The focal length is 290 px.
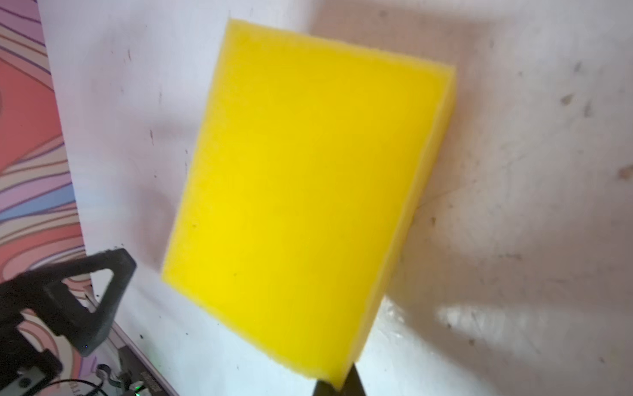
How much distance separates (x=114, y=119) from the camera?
288mm

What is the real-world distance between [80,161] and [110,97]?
17.7 centimetres

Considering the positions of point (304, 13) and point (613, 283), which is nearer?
point (613, 283)

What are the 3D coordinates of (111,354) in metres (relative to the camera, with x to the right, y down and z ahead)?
(-0.314, 0.227, 0.452)

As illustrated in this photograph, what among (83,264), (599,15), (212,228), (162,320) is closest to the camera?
(599,15)

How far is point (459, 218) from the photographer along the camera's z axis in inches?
3.43

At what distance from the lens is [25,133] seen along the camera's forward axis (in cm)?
47.6

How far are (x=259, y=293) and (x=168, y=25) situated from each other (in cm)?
17.9

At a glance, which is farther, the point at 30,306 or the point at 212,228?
the point at 30,306

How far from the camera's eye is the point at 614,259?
0.210 feet

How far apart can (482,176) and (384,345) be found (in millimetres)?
73

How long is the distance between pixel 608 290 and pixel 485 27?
7.0 centimetres

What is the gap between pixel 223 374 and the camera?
0.215 m

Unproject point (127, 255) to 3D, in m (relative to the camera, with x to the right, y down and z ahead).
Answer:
(-0.121, 0.035, 0.193)

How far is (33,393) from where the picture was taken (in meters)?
0.188

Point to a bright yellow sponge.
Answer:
(308, 196)

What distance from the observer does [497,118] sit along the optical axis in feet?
0.251

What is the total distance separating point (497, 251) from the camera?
0.266 ft
